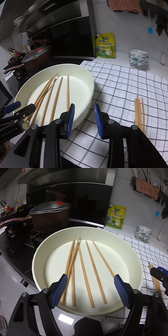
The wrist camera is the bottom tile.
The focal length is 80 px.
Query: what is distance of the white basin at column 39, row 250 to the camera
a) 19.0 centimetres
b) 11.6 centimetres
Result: a
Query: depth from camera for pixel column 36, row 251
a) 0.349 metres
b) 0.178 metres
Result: b
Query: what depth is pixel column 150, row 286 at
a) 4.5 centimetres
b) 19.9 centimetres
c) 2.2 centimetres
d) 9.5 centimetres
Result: b
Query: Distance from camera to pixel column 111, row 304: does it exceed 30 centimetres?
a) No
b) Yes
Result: a
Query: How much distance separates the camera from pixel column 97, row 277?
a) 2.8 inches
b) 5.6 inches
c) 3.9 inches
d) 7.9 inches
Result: d
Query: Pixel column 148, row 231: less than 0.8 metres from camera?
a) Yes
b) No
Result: a
